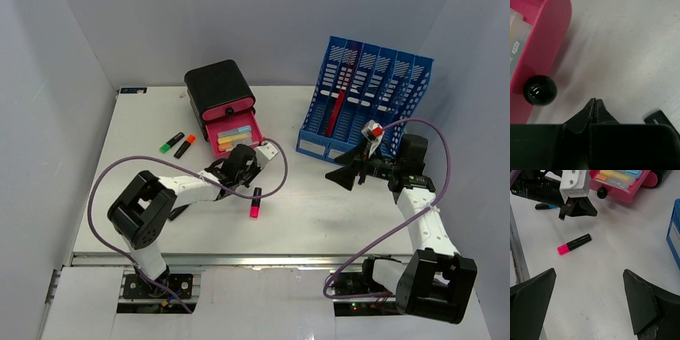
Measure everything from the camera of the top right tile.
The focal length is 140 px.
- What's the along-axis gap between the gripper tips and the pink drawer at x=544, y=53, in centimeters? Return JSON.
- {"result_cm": 2.5}
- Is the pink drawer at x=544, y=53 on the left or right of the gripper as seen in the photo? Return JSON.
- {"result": "left"}
